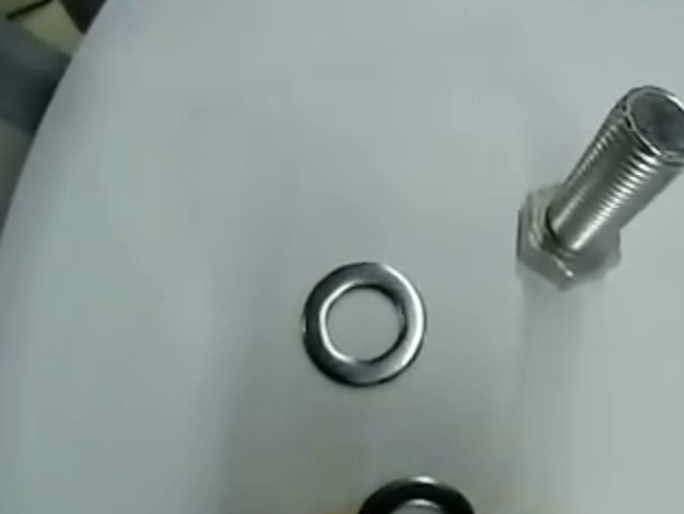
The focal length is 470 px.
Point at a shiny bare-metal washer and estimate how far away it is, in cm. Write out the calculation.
Pixel: (352, 370)
Edges: (364, 263), (364, 386)
Apparent span = 386 − 263 = 123 px
Real span ≈ 3.6 cm
Depth = focal length × real span ÷ apparent span = 470 × 3.6 ÷ 123 = 13.8 cm
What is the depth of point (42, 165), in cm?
15.2
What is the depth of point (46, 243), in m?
0.14
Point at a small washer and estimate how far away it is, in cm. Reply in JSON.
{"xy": [420, 491], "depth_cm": 12.3}
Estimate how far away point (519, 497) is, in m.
0.12
